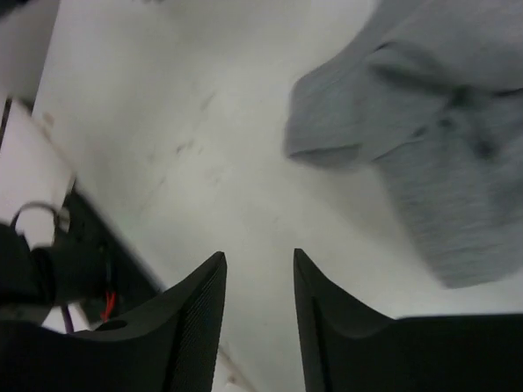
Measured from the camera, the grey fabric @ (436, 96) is 18 centimetres away.
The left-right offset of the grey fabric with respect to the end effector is 9 centimetres to the right.
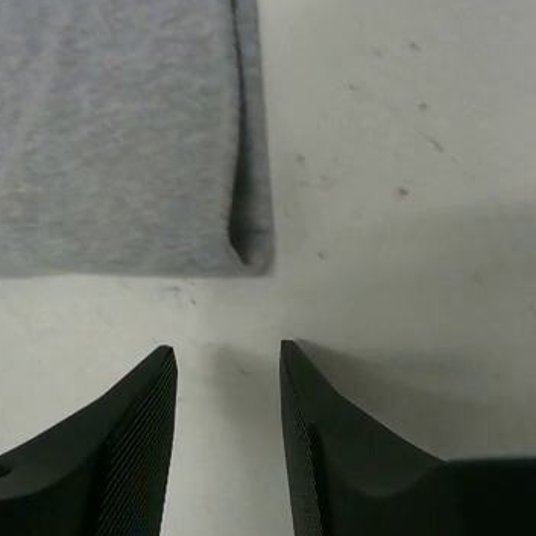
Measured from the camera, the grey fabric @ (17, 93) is 21 centimetres away.
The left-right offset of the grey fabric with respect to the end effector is 8 centimetres to the left.
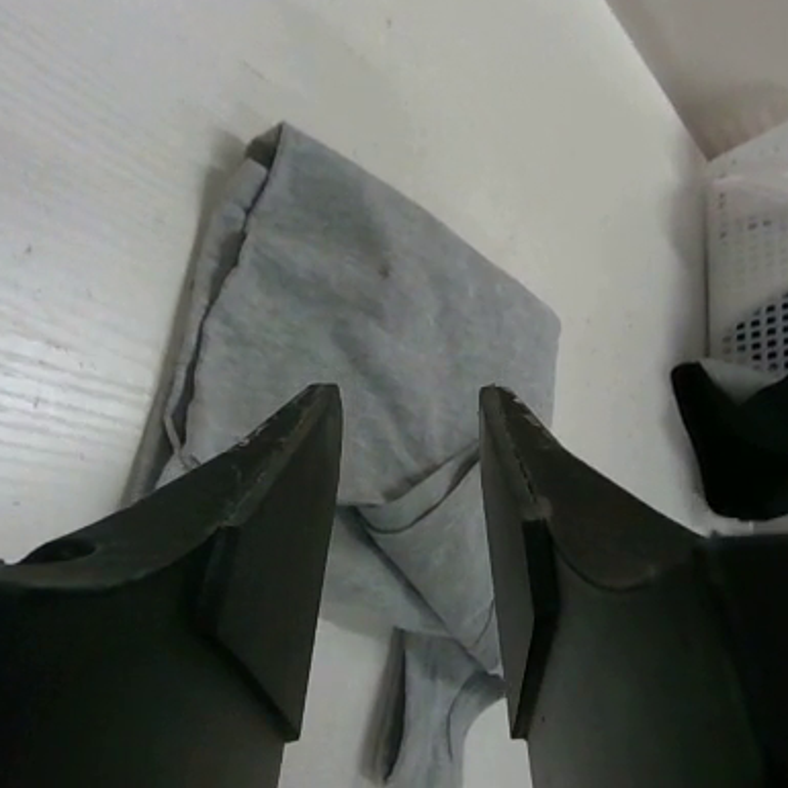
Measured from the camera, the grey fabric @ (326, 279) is 28 centimetres away.
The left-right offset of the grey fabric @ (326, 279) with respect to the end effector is 3 centimetres to the left.
